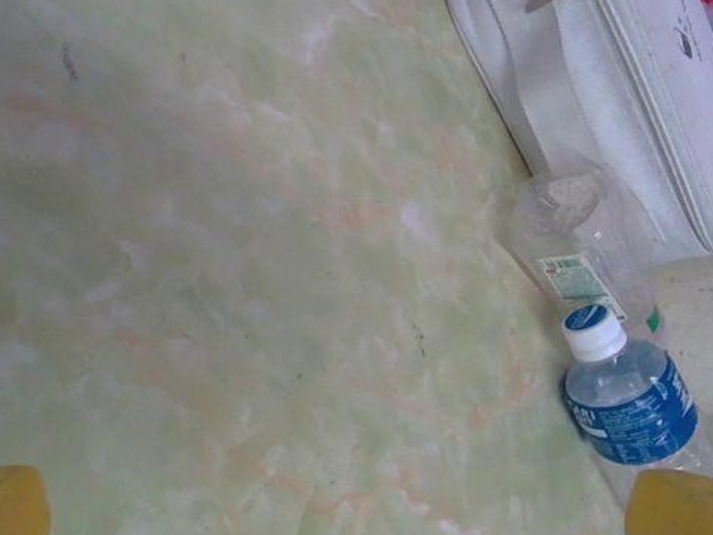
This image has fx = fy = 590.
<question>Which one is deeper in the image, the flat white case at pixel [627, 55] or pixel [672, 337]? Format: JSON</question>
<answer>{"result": "pixel [672, 337]"}</answer>
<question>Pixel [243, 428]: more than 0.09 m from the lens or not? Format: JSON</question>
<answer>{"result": true}</answer>
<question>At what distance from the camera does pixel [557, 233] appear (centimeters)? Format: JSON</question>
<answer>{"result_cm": 32.8}</answer>
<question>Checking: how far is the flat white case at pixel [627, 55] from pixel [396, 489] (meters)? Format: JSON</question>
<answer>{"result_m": 0.266}</answer>
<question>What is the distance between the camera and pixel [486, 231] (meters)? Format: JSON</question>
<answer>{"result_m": 0.350}</answer>
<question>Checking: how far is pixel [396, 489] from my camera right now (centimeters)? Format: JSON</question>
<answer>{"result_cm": 25.0}</answer>
